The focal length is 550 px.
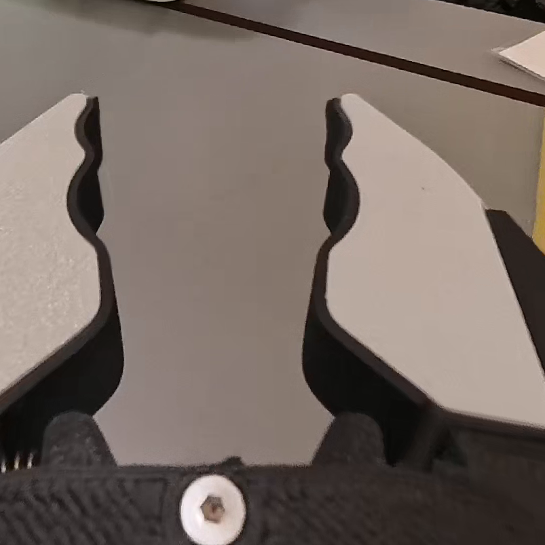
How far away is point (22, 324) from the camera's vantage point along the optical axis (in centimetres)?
7.2

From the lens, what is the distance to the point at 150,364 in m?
0.263

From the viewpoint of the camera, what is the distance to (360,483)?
0.060 meters

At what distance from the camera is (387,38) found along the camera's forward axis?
0.496m

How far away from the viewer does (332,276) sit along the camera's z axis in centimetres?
8.3

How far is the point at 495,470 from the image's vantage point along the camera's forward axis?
0.067 metres

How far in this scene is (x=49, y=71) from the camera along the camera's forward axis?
1.300 ft

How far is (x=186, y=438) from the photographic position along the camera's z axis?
0.246m
